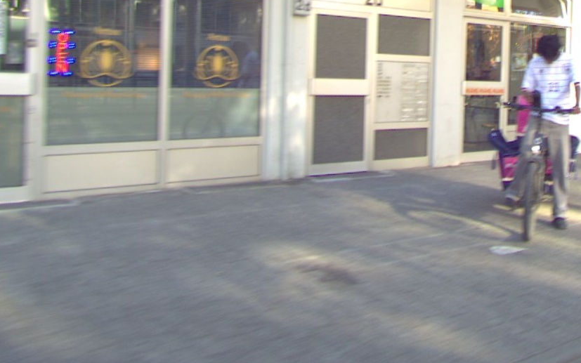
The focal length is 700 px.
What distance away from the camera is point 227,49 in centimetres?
821

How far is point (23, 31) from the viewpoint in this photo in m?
7.09

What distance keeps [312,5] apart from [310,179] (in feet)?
6.60

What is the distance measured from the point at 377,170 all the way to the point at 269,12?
2.40 meters

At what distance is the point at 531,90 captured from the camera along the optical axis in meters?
6.22

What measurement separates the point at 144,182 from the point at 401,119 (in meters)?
3.60

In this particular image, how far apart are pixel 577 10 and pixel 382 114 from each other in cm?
451

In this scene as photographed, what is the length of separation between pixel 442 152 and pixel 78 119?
16.4ft

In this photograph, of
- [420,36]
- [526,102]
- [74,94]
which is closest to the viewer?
[526,102]

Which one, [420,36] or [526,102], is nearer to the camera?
[526,102]

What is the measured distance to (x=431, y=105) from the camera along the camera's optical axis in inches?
387

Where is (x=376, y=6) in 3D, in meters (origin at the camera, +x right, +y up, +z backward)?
(1.15, 2.24, -9.11)

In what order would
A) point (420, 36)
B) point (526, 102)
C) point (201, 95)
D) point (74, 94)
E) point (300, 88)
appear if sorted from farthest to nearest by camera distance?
point (420, 36) > point (300, 88) > point (201, 95) > point (74, 94) > point (526, 102)

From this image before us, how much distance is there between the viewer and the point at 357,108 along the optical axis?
967 centimetres

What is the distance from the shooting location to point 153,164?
7961 millimetres

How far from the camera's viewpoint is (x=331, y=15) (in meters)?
8.83

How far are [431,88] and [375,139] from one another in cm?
122

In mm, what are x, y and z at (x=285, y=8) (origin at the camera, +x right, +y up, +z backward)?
(-63, 2010, -8383)

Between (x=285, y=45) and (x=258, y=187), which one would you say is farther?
(x=285, y=45)

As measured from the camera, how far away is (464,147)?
10281 millimetres

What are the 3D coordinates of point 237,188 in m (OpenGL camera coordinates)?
(-0.54, -0.06, -7.81)

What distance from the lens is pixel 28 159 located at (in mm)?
7236

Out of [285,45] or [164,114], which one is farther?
[285,45]
